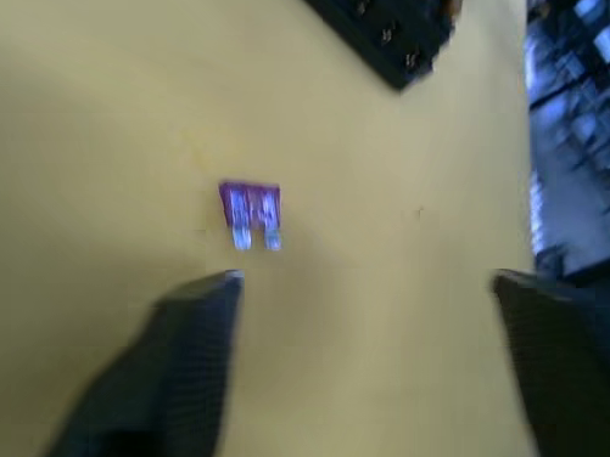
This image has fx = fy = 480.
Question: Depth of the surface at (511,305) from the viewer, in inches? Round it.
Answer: about 3 in

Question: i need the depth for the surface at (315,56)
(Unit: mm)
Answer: about 180 mm

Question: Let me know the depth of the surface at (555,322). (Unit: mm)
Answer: about 72 mm

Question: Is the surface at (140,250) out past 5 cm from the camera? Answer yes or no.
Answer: yes

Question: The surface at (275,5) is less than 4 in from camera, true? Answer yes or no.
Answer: no

